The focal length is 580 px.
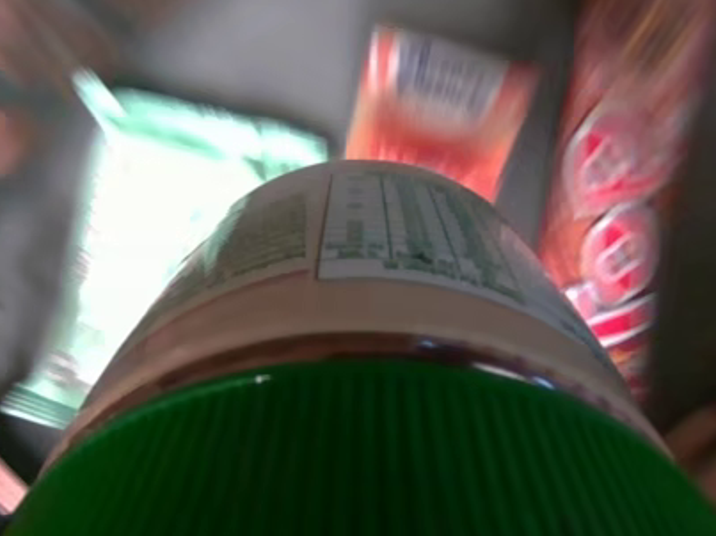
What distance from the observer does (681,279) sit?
0.216 m

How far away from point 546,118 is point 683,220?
0.064m

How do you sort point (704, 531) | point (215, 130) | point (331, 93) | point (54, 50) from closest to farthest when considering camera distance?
point (704, 531) → point (54, 50) → point (215, 130) → point (331, 93)

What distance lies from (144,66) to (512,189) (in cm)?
13.9

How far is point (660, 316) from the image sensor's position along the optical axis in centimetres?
21.6

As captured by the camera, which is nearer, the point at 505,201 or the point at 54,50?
the point at 54,50

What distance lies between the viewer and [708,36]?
0.206 meters

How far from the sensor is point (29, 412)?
206 millimetres

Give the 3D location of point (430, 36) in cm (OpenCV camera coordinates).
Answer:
(2.6, -8.3, 20.7)

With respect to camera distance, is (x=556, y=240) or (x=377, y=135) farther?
(x=556, y=240)

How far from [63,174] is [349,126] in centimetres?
10.5

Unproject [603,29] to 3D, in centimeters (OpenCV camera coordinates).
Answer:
(8.6, -8.4, 20.2)

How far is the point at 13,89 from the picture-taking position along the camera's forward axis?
0.166 meters

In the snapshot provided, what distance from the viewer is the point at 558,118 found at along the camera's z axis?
0.210m

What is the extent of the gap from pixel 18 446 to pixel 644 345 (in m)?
0.239

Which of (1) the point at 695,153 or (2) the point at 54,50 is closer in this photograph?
(2) the point at 54,50

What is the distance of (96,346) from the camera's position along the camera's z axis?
0.637 ft

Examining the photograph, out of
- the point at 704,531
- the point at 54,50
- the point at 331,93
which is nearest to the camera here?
the point at 704,531

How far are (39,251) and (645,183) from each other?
0.220 m

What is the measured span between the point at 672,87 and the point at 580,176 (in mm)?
43

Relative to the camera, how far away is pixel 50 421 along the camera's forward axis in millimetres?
207

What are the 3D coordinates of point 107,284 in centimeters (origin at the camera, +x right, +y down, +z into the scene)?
(-8.4, 0.6, 19.1)

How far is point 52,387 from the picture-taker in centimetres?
20.3
